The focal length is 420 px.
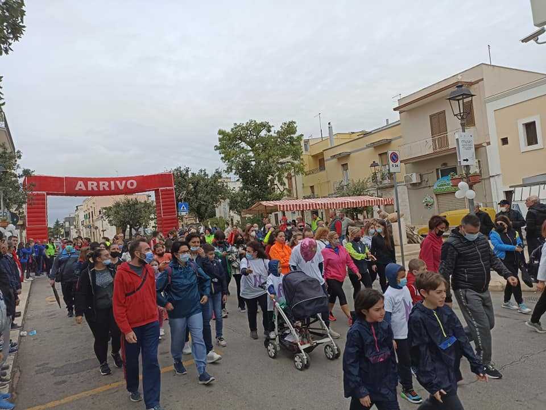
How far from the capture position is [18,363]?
649cm

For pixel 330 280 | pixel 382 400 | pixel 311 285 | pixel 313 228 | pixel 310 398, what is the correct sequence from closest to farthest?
pixel 382 400 < pixel 310 398 < pixel 311 285 < pixel 330 280 < pixel 313 228

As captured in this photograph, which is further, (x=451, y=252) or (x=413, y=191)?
(x=413, y=191)

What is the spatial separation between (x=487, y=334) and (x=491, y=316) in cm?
22

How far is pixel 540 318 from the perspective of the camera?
6023 mm

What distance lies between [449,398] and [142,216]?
5259cm

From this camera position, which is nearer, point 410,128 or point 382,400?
point 382,400

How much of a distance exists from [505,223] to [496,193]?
18.6 metres

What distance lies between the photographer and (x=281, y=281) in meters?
5.92

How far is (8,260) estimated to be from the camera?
6965 millimetres

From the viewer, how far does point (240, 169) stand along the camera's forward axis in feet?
109

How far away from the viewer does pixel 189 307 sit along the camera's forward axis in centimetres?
500

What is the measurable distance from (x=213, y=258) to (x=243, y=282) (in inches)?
23.2

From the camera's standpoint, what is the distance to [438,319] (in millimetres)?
3078

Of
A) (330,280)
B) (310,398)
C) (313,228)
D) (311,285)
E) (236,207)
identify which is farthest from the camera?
(236,207)

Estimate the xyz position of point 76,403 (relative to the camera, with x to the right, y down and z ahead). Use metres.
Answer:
(-2.20, 2.22, 4.72)

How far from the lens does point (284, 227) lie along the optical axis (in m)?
15.4

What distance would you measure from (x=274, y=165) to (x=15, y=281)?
26577 millimetres

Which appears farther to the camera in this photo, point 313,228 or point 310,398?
point 313,228

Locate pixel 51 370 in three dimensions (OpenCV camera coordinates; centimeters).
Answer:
(-315, 235, 600)

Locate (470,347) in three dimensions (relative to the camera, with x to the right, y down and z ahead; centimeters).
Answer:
(144, 104, 307)

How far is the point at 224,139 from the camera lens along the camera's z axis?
110 feet

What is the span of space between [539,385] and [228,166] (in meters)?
30.3
